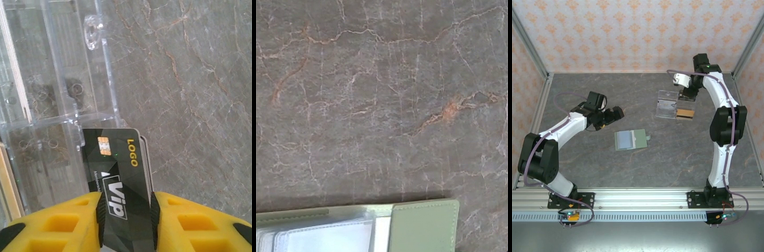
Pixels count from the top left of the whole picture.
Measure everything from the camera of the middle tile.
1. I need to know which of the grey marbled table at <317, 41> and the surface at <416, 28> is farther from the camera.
the surface at <416, 28>
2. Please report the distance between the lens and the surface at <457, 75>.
245 mm
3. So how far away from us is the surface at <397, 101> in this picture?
216 mm
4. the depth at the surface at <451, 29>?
237 mm
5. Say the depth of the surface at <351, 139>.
199 mm
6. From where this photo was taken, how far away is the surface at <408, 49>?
217 mm
